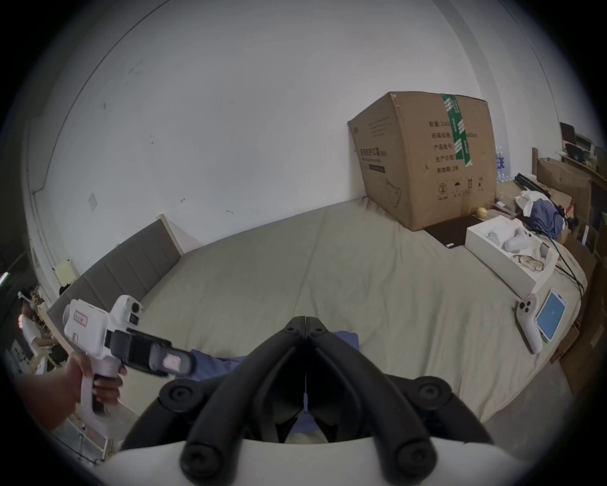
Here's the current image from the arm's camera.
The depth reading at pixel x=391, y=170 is 61cm.
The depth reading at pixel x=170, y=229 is 121cm.
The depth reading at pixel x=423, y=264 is 43cm.
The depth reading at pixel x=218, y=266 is 82cm.
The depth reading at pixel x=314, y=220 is 97cm.
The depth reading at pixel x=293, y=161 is 104cm.
